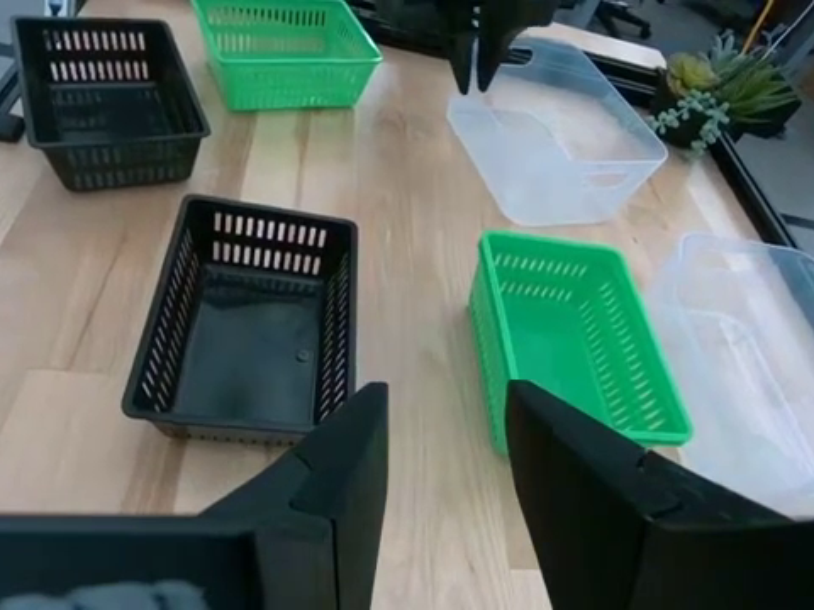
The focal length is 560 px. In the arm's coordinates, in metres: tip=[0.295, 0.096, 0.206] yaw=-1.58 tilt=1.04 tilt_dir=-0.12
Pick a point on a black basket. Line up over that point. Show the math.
Black basket: at (116, 126)
Where the gripper would land: (335, 608)
Gap right in the image: about -0.199 m
Gap up in the image: about 0.332 m
Image right, in the arm's axes = (cos(yaw), sin(yaw)) = (cos(-1.58), sin(-1.58)) = (-0.009, -1.000)
Image up, in the arm's axes = (-sin(yaw), cos(yaw)) = (1.000, -0.009)
Move = gap right * image right + gap up * image up = -0.199 * (-0.009, -1.000) + 0.332 * (1.000, -0.009) = (0.334, 0.196) m
Goal = tip + move = (0.295, 0.096) + (0.334, 0.196) = (0.629, 0.292) m
Distance to move = sqrt(0.334^2 + 0.196^2) = 0.387 m
Lined up already (within 0.02 m)? 0.387 >= 0.02, so no
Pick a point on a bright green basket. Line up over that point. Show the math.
Bright green basket: at (312, 65)
Where the gripper would land: (335, 608)
Gap right in the image: about -0.053 m
Gap up in the image: about 0.397 m
Image right, in the arm's axes = (cos(yaw), sin(yaw)) = (cos(-1.58), sin(-1.58)) = (-0.009, -1.000)
Image up, in the arm's axes = (-sin(yaw), cos(yaw)) = (1.000, -0.009)
Move = gap right * image right + gap up * image up = -0.053 * (-0.009, -1.000) + 0.397 * (1.000, -0.009) = (0.397, 0.049) m
Goal = tip + move = (0.295, 0.096) + (0.397, 0.049) = (0.692, 0.145) m
Distance to move = sqrt(0.397^2 + 0.049^2) = 0.400 m
Lined up already (within 0.02 m)? 0.400 >= 0.02, so no
